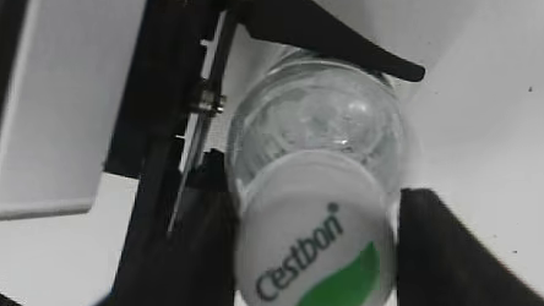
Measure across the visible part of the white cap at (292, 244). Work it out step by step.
Real span ~ 2.9 cm
Edges: (238, 244), (393, 244)
Apparent span = 393 - 238 = 155 px
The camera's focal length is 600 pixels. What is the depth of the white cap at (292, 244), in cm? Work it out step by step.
Distance = focal length * real span / apparent span = 600 * 2.9 / 155 = 11.2 cm
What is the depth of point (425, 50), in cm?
28.2
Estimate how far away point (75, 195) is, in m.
0.133
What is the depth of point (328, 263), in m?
0.108
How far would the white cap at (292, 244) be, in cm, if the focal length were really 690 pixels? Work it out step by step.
Distance = focal length * real span / apparent span = 690 * 2.9 / 155 = 12.9 cm
